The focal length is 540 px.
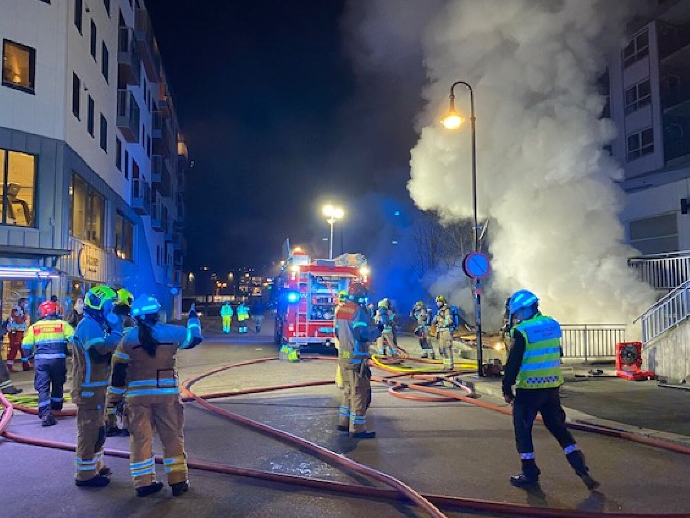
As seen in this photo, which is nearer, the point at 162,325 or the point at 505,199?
the point at 162,325

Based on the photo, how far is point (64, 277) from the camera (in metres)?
14.4

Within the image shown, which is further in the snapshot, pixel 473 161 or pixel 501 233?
pixel 501 233

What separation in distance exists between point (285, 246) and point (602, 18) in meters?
12.5

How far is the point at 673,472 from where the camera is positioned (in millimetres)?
4923

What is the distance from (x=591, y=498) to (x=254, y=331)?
74.9 feet

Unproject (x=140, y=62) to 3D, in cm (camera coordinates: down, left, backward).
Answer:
(-938, 979, -2581)

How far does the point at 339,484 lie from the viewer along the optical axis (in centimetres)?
438

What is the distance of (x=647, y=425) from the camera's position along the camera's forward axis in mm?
6491

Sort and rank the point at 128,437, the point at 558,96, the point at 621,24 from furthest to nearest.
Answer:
the point at 621,24
the point at 558,96
the point at 128,437

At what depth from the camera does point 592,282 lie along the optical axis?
1427cm

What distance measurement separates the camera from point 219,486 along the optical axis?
458cm

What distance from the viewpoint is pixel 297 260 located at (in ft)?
49.4

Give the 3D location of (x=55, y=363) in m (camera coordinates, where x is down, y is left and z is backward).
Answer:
(1.36, 3.77, -7.01)

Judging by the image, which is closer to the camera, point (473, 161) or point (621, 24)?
point (473, 161)

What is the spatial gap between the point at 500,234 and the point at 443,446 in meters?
12.2

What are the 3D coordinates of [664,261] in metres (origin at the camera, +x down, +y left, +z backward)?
(0.06, -8.09, -13.48)

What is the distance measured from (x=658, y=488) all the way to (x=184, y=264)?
6735 centimetres

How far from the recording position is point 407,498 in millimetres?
4136

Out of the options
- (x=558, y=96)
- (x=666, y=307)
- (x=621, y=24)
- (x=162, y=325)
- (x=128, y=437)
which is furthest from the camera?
(x=621, y=24)

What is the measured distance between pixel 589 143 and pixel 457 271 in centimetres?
1219

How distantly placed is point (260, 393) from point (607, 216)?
37.7 feet

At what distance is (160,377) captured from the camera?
4.44 m
